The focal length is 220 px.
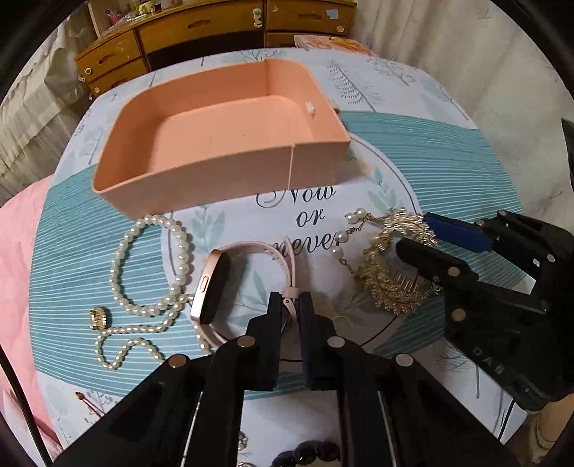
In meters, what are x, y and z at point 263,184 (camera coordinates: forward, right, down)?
(0.147, -0.015, -0.040)

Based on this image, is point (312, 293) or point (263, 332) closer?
point (263, 332)

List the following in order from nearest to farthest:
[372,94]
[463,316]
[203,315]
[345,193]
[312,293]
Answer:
[463,316]
[203,315]
[312,293]
[345,193]
[372,94]

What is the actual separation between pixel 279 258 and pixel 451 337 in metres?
0.108

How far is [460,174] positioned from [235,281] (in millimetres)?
255

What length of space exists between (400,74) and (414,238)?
1.061ft

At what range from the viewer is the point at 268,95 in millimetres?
195

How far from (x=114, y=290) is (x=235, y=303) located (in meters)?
0.095

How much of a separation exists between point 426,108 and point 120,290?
1.326 feet

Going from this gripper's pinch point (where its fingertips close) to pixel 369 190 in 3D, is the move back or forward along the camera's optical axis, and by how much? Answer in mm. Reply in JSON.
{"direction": "forward", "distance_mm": 33}

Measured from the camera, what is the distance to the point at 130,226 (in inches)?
5.73

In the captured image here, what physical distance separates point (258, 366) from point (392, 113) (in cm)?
27.5

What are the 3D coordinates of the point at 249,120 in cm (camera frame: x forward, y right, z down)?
(18.3, -3.4, -11.7)

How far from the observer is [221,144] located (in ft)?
0.566

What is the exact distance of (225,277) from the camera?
131 mm

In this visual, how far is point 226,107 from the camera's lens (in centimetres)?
18.9

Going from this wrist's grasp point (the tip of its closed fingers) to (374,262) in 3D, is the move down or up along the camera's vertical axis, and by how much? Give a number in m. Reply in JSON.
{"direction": "up", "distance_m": 0.022}

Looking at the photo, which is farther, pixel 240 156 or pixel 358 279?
pixel 358 279

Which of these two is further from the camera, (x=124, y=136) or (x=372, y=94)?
(x=372, y=94)

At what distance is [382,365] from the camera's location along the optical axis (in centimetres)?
6.6

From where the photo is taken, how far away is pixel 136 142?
0.161 meters

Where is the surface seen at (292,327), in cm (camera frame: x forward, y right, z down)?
(12.7, 0.5, 5.1)

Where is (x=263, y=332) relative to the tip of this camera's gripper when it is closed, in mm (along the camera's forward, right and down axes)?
(-43, -9, 2)

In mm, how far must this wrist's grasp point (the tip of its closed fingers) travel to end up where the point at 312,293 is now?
18

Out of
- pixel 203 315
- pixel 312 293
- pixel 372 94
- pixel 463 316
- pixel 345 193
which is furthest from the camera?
pixel 372 94

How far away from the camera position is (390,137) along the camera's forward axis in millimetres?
189

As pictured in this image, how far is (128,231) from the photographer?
144 mm
